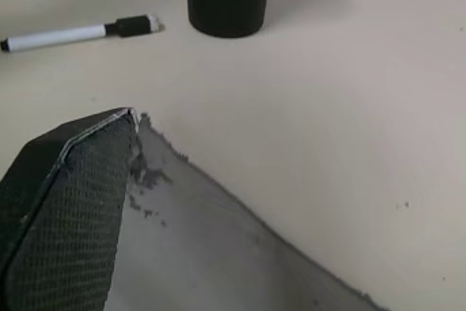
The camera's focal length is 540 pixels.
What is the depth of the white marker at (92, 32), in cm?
36.9
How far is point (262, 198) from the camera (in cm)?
26.2
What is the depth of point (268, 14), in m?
0.44
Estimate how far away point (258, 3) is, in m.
0.41
